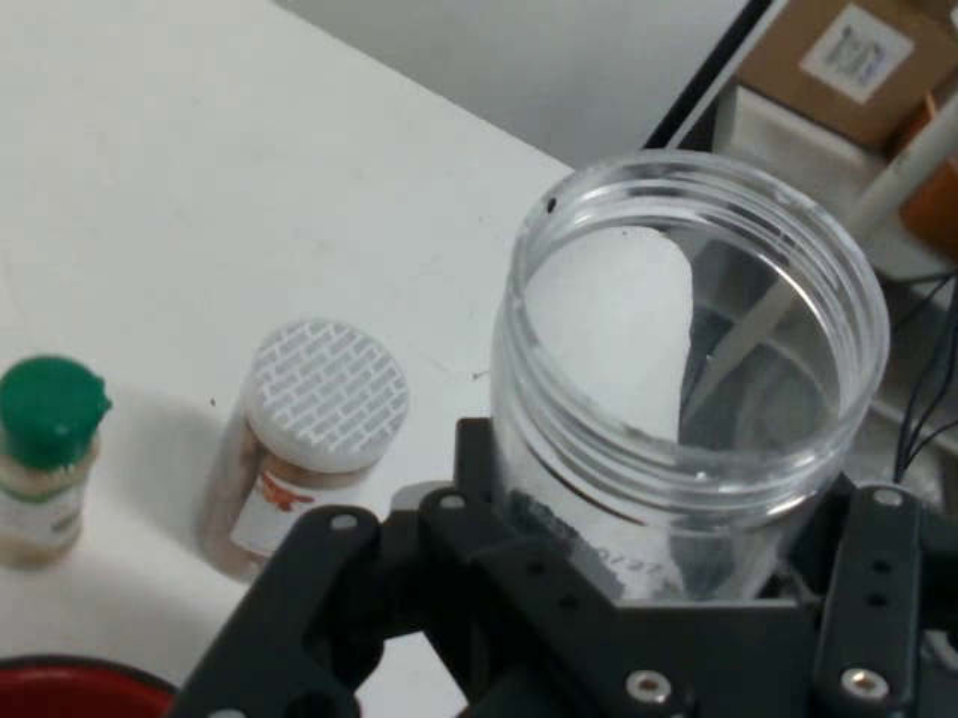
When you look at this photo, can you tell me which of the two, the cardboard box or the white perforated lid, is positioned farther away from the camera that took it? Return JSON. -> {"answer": "cardboard box"}
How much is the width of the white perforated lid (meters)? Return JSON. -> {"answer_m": 0.061}
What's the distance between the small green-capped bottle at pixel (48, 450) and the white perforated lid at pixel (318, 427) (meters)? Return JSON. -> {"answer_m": 0.093}
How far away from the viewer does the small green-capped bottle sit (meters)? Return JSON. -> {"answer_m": 0.322}
